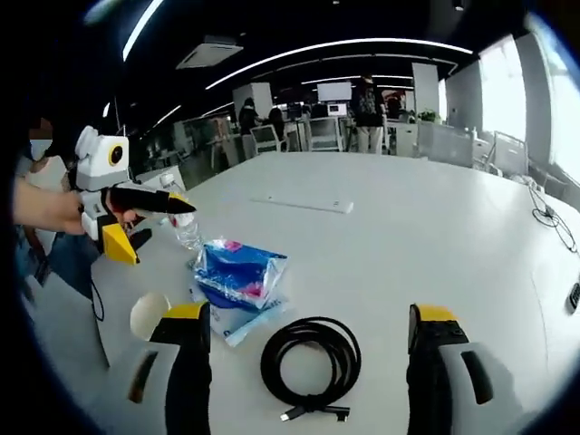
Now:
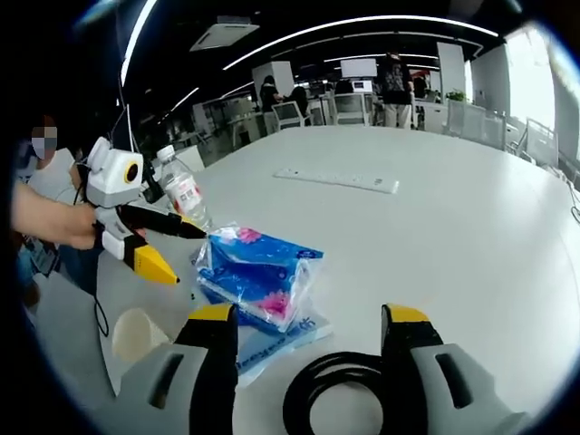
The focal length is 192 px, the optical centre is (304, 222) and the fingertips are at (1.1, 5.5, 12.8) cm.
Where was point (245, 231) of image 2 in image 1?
[230, 243]
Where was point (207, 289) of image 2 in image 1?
[202, 284]
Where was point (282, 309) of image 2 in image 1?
[259, 293]
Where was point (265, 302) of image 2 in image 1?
[246, 289]
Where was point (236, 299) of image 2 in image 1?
[225, 288]
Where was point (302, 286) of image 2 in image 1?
[272, 277]
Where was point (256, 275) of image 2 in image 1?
[239, 272]
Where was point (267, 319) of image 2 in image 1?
[248, 300]
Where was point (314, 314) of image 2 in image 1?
[281, 296]
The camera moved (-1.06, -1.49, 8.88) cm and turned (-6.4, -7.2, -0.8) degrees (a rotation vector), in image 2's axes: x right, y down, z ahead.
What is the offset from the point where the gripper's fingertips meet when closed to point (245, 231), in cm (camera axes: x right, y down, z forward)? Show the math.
In image 1: (230, 243)
Lens distortion: too large to triangulate
Depth by eye ≈ 25.6 cm
Right of the camera ≈ -8.2 cm
Down from the camera ≈ 1.3 cm
From the fingertips = (right, down, depth) - fingertips = (-8.2, 1.3, 25.6) - (1.1, 5.5, 12.8) = (-9.3, -4.2, 12.8) cm
Between the fingers? no
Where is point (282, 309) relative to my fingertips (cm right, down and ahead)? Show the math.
In image 1: (259, 293)
Lens distortion: small
Corrected for the turn = (259, 293) rotated by (6.4, 7.2, 0.8) degrees = (284, 268)
Shift in y = 268 - 309 = -41 px
Pixels from centre = 268 - 222 = 46 px
Depth = (focal length * move down - pixels from centre * move ahead) / shift = (192 * (-1.49) - 46 * 8.88) / (-41) = (-286.08 - 408.48) / (-41) = -694.56 / (-41) = 16.9 cm
Right of the camera ≈ -2.1 cm
Down from the camera ≈ 8.4 cm
From the fingertips = (right, down, depth) - fingertips = (-2.1, 8.4, 16.9) - (1.1, 5.5, 12.8) = (-3.2, 2.9, 4.1) cm
Between the fingers? no
